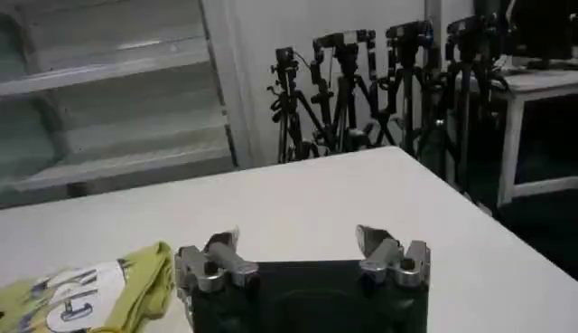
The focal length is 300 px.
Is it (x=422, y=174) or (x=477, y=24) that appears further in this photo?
(x=477, y=24)

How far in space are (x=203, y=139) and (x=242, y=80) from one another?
47.2 cm

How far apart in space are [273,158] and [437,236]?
4.642 feet

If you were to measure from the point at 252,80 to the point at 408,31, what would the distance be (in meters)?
0.819

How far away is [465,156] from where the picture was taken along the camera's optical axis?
1258mm

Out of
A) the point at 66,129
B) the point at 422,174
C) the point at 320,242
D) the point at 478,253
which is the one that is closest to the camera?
the point at 478,253

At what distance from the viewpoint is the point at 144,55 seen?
1.428 metres

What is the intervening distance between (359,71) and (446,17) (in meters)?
0.561

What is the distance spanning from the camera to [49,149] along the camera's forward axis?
1.442m

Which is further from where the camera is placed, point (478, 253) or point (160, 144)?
point (160, 144)

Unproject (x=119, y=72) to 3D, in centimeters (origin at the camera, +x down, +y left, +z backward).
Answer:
(-35.9, 62.7, -107.5)

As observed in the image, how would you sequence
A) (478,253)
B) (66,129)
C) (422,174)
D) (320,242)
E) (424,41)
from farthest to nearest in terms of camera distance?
(66,129) > (424,41) > (422,174) > (320,242) > (478,253)

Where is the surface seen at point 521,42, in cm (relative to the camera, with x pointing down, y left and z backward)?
(-61.4, -108.2, -139.8)

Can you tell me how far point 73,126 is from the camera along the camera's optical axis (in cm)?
148.9

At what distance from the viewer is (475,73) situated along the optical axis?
4.059 feet

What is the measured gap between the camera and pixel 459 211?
443 mm

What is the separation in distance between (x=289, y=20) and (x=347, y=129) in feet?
2.303

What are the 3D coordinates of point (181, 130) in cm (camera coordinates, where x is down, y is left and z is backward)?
(-21.3, 57.3, -153.2)

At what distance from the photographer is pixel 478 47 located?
124.5cm

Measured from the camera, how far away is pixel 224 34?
105.7cm

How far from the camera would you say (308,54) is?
1.641 m

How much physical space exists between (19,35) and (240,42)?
1.000 metres

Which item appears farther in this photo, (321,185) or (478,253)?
(321,185)
